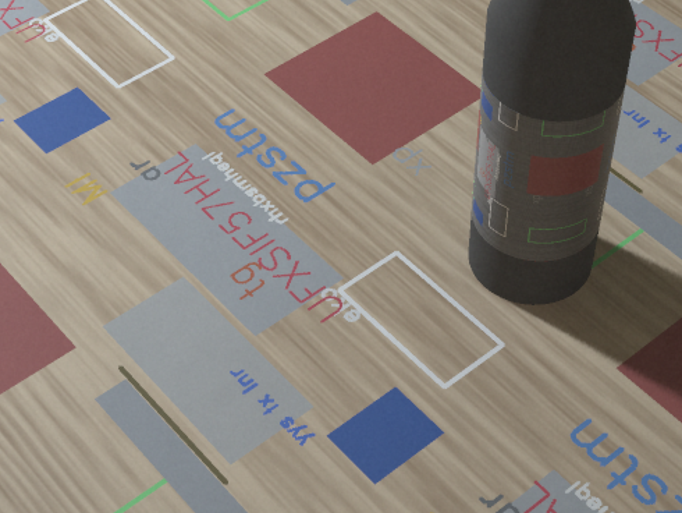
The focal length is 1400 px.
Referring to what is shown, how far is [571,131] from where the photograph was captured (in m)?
0.722

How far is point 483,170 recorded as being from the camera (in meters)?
0.777

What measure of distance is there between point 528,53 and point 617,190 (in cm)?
22.3

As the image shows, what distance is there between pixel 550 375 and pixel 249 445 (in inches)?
6.90

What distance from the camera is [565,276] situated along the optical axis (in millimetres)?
816

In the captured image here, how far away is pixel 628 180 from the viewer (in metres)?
0.895

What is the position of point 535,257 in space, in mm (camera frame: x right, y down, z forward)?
(111, 0, 797)

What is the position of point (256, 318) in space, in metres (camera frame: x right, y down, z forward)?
(-0.050, 0.037, 0.827)

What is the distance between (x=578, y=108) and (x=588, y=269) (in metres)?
0.150

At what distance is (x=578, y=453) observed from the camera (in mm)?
762

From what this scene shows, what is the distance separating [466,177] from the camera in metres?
0.899

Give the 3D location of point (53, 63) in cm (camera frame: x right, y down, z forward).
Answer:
(-19.9, -13.4, 97.8)

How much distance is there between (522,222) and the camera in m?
0.778

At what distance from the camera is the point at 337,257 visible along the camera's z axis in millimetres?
857

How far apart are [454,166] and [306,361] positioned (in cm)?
18.1

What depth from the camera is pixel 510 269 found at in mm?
812
